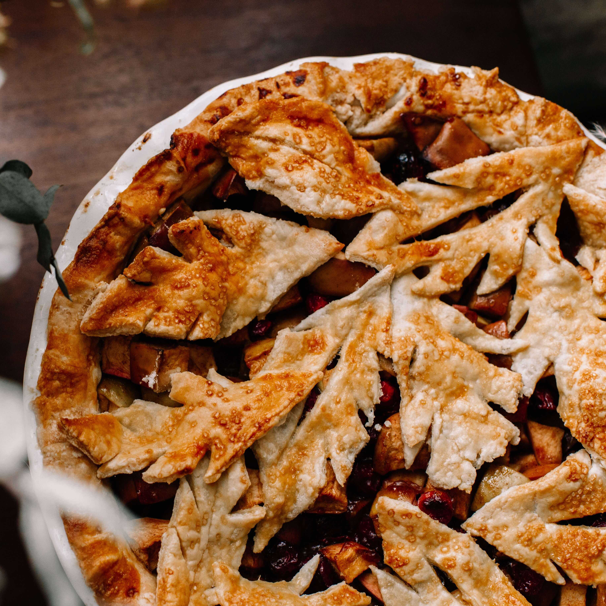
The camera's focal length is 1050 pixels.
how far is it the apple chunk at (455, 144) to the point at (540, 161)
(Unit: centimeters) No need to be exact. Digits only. 3
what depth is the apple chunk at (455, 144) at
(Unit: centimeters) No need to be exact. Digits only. 41
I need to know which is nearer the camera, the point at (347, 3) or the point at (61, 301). point at (61, 301)
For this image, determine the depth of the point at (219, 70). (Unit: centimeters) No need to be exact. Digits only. 50
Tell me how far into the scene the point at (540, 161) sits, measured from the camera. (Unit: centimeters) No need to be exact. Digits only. 41
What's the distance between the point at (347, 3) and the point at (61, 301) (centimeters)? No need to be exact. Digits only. 23
